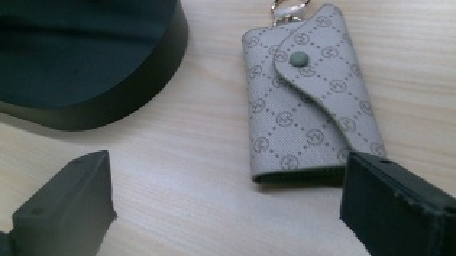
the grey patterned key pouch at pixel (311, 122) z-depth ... 162 mm
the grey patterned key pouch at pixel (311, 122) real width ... 60 mm
